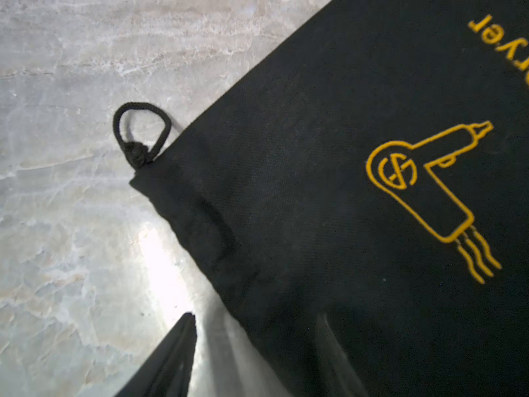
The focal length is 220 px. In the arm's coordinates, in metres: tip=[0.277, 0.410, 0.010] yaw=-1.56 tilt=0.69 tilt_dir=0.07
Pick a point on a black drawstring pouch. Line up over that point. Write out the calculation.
Black drawstring pouch: pixel (370, 195)
Spot straight below the gripper: (260, 321)
Gap right in the picture ~ 0.053 m
Gap up in the picture ~ 0.053 m
Picture right, in the arm's axes = (cos(yaw), sin(yaw)) = (cos(-1.56), sin(-1.56)) = (0.011, -1.000)
Picture up, in the arm's axes = (-sin(yaw), cos(yaw)) = (1.000, 0.011)
Move = gap right * picture right + gap up * picture up = 0.053 * (0.011, -1.000) + 0.053 * (1.000, 0.011) = (0.054, -0.052) m
Goal = tip + move = (0.277, 0.410) + (0.054, -0.052) = (0.331, 0.358) m
Length of the move = sqrt(0.054**2 + (-0.052)**2) = 0.075 m
Lined up to begin with (within 0.02 m)? 0.075 >= 0.02, so no
